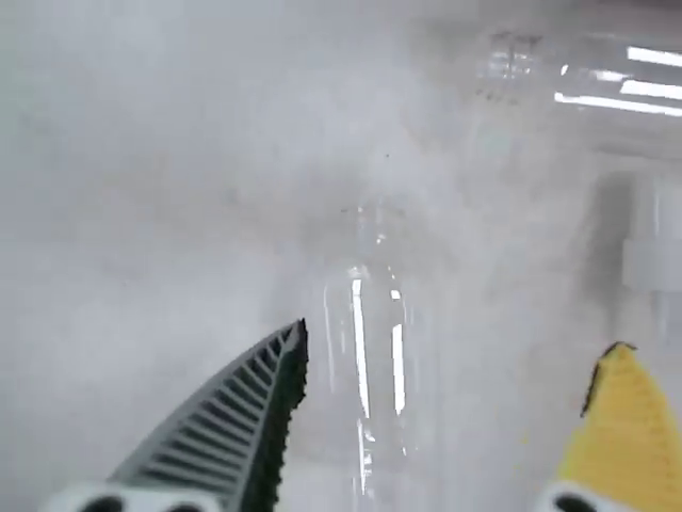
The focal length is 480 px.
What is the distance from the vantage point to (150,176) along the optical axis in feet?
0.545

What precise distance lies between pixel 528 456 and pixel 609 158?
0.114m

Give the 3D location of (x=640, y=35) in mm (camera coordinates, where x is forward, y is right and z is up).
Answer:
(160, 100, 74)

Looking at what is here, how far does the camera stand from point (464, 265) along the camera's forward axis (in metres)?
0.173

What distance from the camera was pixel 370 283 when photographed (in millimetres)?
174

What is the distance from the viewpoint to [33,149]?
16.4cm

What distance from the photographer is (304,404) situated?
180 millimetres

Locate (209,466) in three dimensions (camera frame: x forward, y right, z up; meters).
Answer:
(0.082, -0.023, -0.035)

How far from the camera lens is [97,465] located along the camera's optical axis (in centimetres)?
18.2

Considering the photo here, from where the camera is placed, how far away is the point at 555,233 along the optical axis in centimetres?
17.2

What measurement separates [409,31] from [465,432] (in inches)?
5.71

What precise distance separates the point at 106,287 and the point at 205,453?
0.109m

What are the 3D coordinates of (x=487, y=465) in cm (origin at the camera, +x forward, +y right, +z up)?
(18.5, 5.6, -8.0)

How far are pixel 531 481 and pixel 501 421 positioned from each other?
0.028 metres

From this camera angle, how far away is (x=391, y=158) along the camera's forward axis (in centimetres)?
16.6

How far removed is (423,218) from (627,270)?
7.6cm

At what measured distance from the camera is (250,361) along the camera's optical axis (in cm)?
10.9

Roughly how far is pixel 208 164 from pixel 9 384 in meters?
0.110
